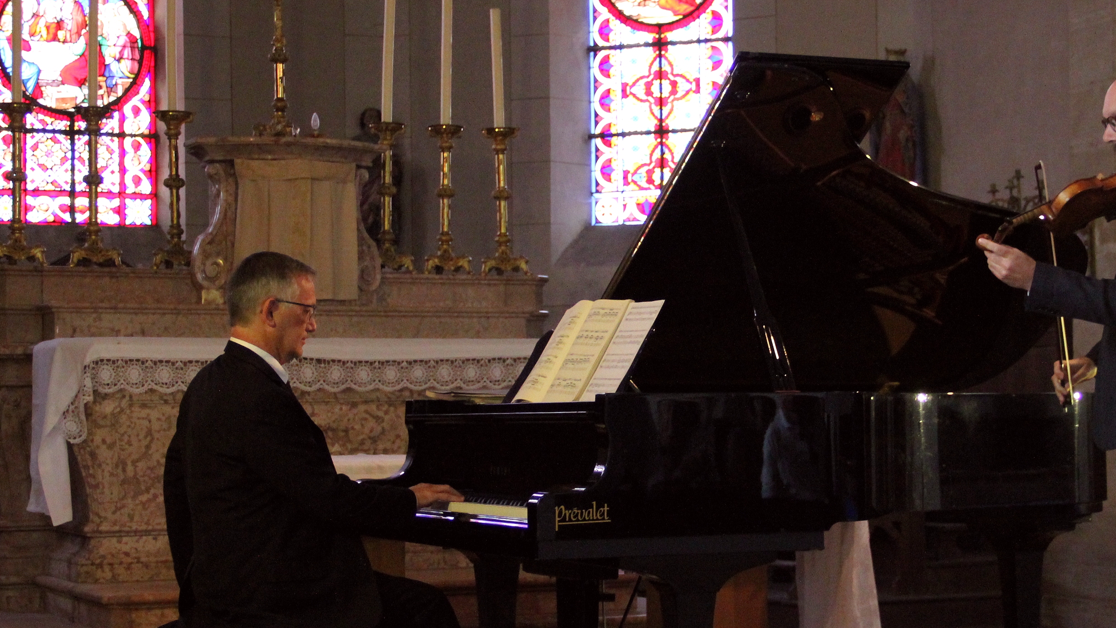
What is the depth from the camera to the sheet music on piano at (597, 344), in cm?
441.0
